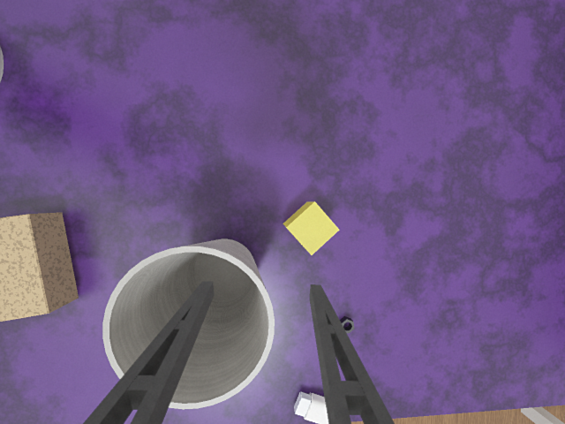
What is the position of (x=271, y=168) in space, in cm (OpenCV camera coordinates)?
(-1.1, -4.2, 21.8)

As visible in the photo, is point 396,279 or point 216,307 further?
point 396,279

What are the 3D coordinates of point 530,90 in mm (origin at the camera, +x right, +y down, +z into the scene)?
(261, -128, 239)

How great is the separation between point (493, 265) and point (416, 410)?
176 millimetres

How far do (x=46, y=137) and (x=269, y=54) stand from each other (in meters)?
0.21

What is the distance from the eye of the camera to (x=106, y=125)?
0.664 ft

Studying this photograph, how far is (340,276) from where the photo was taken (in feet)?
0.75

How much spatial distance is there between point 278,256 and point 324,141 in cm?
12.1

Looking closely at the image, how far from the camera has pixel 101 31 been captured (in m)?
0.20

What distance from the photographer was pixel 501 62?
9.24 inches

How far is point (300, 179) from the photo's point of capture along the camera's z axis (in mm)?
221

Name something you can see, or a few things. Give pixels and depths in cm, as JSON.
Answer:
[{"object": "cup", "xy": [223, 329], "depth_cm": 17.1}, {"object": "plug", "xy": [312, 407], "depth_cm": 21.8}, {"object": "box", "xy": [34, 266], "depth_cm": 17.4}, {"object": "cube", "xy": [311, 226], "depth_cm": 19.1}, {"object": "nut", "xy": [350, 326], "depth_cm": 22.8}]

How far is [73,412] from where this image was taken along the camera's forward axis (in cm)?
21.0

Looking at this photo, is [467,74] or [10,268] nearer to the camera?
[10,268]

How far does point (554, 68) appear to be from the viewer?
241 mm

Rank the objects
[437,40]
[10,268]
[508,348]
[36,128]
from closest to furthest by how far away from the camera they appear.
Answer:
[10,268] → [36,128] → [437,40] → [508,348]

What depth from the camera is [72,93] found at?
0.20 m

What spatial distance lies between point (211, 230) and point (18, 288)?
0.15 meters
